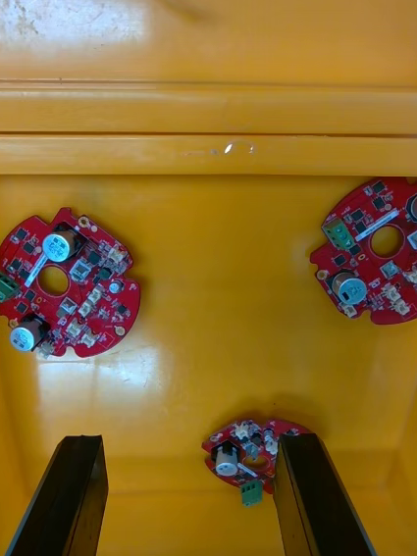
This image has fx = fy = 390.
Q1. Camera distance of the spot at pixel column 191, row 465? Roughly is fine.
A1. Roughly 313 millimeters.

Q2. Camera distance of the spot at pixel column 9, row 28? Roughly is fine.
A2. Roughly 180 millimeters.

Q3. Camera distance of the spot at pixel column 344, row 310? Roughly is fine.
A3. Roughly 239 millimeters.

Q4. Camera distance of the spot at pixel column 180, row 320? Roughly is fine.
A4. Roughly 254 millimeters.

Q5. Camera distance of the spot at pixel column 46, row 256? Roughly is fine.
A5. Roughly 221 millimeters.

